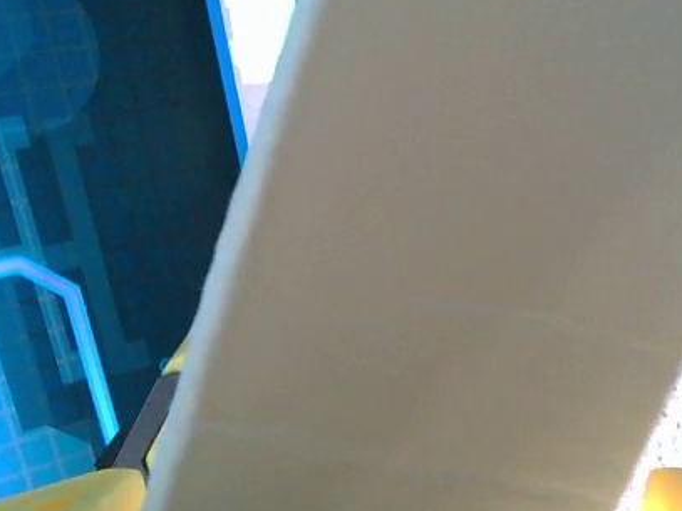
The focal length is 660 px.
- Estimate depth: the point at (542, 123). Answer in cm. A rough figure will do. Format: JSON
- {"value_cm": 6}
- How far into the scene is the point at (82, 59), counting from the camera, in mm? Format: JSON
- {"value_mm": 724}
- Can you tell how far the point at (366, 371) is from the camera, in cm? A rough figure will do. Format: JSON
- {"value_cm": 7}
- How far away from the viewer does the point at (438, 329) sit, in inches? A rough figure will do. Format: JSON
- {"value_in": 3}
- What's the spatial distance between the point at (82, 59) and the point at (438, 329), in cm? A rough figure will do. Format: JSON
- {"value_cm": 75}
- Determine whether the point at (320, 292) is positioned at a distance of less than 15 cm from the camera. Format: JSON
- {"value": true}
